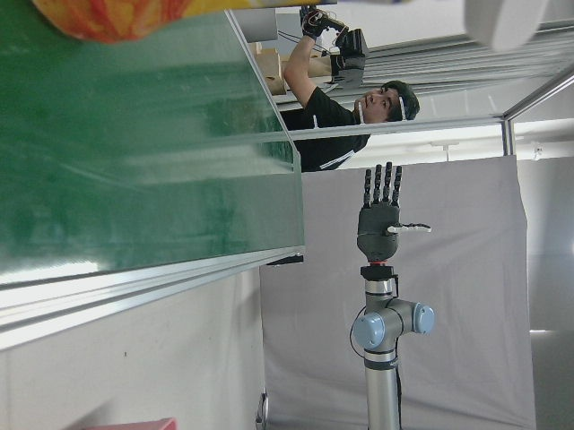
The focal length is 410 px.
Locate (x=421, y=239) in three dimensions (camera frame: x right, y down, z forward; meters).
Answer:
(0.473, 0.088, 1.464)

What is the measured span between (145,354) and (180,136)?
471 mm

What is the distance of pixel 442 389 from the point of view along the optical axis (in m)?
1.402

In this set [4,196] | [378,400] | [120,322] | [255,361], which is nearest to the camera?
[4,196]

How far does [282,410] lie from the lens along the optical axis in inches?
57.68

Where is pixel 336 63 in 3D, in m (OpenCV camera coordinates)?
(0.227, -0.712, 1.939)

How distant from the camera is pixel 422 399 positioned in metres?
1.407

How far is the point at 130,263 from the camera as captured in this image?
0.211 meters

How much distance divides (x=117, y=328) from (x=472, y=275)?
1224 millimetres

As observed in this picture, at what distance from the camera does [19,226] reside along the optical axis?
13.9 centimetres

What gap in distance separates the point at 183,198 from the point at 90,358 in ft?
1.088

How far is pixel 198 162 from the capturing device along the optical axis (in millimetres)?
324

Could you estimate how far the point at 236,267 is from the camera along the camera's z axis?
0.422 m

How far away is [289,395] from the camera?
4.808 feet

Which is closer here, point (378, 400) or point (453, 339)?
point (378, 400)

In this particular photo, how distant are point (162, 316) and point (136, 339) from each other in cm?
9.2

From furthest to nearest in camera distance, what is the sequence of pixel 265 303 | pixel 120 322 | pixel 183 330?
pixel 265 303
pixel 183 330
pixel 120 322

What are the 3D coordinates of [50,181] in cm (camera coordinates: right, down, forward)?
(-8.9, -1.3, 15.5)

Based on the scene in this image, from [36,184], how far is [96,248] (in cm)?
4.3

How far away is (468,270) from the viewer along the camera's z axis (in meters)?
1.430

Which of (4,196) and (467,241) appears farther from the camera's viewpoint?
(467,241)

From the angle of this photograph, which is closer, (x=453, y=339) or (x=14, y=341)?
(x=14, y=341)

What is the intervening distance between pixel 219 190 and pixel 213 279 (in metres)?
0.084
